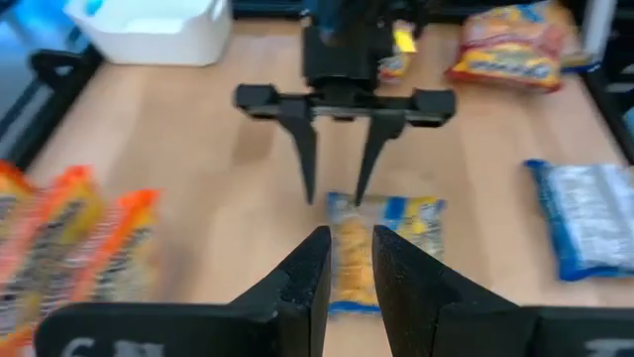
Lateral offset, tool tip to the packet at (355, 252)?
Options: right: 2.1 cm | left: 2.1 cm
right: 2.1 cm
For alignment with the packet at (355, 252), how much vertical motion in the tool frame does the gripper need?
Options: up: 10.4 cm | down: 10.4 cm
down: 10.4 cm
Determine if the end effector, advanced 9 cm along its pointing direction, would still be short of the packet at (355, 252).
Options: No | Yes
Yes
